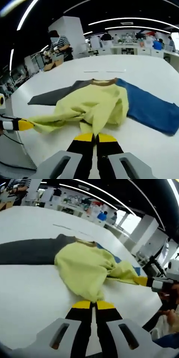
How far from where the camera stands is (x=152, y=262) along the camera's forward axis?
2.105 feet

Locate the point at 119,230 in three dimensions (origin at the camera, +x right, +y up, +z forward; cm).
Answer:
(116.9, 152.2, 273.5)

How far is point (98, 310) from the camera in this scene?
8.2 centimetres

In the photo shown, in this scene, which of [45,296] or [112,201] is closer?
[45,296]

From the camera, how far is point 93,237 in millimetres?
531

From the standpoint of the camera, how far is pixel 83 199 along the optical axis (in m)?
4.16

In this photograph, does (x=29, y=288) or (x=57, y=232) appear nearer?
(x=29, y=288)

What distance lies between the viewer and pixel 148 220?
275.9 cm

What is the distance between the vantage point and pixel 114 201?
4.27m

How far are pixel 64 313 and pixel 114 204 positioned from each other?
719.0cm

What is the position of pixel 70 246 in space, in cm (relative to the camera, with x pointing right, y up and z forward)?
(-7.3, 8.7, 29.8)

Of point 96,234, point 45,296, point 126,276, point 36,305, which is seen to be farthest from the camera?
point 96,234

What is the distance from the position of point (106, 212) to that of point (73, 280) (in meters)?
4.45

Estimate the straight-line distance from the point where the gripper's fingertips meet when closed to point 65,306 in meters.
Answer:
0.07

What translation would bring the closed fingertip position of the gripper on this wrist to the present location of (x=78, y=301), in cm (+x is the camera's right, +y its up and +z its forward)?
(-2.8, -2.8, 4.7)

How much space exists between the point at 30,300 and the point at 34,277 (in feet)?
0.18

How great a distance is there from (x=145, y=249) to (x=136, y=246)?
811 mm

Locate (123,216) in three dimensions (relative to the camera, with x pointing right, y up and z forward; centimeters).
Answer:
(252.9, 399.5, 466.6)

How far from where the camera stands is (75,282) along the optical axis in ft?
0.61

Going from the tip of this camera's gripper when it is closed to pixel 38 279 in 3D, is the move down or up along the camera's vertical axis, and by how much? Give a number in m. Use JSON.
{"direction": "up", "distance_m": 0.022}

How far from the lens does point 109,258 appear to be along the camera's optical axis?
34.8 cm

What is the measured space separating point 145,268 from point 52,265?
0.88 metres

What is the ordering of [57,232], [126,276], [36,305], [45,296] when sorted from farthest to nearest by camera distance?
[57,232]
[126,276]
[45,296]
[36,305]

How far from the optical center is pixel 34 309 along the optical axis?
11.0 cm

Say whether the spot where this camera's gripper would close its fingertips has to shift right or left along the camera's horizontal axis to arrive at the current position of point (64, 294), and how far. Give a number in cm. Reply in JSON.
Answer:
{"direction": "left", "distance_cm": 6.0}

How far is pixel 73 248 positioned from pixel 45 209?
2.841 feet

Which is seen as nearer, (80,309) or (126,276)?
(80,309)
